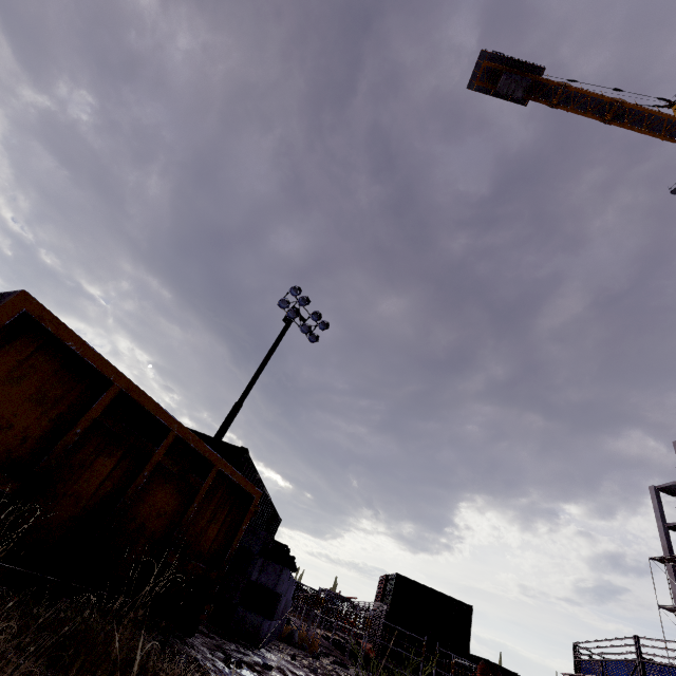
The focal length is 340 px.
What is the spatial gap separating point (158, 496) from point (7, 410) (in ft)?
5.26

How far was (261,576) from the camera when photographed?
6.05 meters

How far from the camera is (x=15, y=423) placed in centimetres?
247

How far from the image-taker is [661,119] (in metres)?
33.1

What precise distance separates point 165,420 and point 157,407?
0.57 ft

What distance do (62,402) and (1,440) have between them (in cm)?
42

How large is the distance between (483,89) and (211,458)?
46.4 meters

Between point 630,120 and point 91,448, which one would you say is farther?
point 630,120

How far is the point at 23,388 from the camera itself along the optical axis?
2508 mm

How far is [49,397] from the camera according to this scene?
8.67ft

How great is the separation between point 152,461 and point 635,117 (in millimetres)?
49799

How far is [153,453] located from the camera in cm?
335

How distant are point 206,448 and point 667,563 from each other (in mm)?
49616

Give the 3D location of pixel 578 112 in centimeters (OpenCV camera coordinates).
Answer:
(2471, -2318, 3475)

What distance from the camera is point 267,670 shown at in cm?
478

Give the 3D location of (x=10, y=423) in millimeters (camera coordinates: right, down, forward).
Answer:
(-2369, 614, 2441)

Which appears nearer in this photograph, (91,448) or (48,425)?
(48,425)

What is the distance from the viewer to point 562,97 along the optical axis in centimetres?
3441

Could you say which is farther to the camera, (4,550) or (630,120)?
(630,120)

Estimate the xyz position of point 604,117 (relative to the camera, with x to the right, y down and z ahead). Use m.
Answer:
(27.42, -22.64, 34.75)

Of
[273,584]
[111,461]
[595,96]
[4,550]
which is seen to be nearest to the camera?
[4,550]

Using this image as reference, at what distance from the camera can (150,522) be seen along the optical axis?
3381 millimetres

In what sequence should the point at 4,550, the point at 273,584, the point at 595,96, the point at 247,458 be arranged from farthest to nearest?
the point at 595,96, the point at 247,458, the point at 273,584, the point at 4,550
